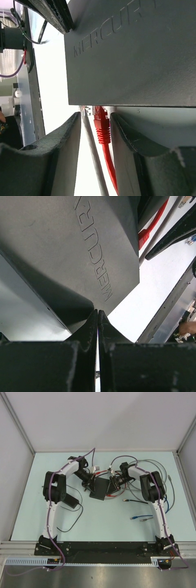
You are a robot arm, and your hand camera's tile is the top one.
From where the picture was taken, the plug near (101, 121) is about 15.1cm away.
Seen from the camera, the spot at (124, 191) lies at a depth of 7.5cm.
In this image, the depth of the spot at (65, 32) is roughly 16.2cm.
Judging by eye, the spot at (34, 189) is 4.9cm from the camera.
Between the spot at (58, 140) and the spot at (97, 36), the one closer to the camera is the spot at (58, 140).
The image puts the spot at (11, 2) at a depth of 75.2cm.
